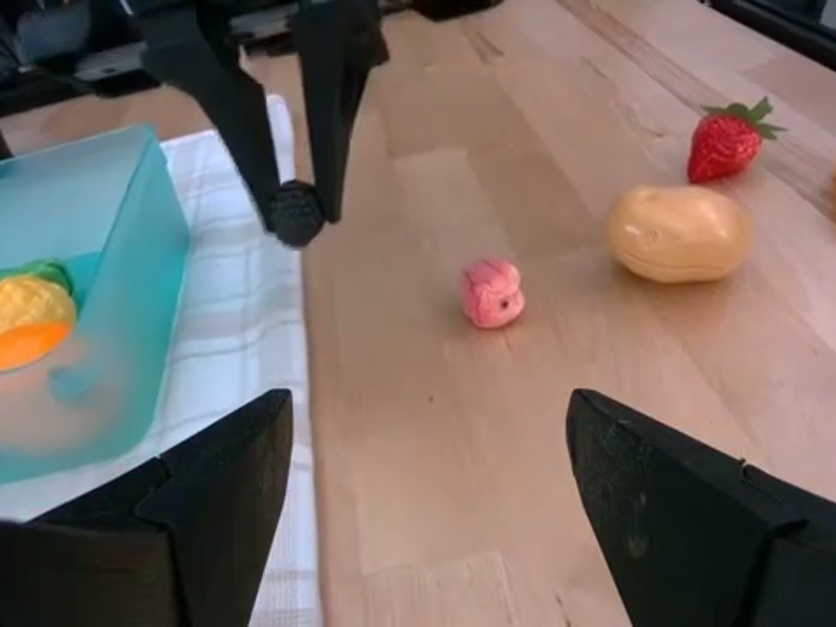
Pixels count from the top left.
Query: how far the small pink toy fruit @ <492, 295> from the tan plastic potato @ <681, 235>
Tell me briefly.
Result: Close to 7.9 cm.
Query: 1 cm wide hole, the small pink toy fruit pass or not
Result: No.
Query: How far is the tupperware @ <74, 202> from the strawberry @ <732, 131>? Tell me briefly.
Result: 36.6 cm
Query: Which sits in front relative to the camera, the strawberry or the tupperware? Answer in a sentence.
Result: The strawberry is the nearer one.
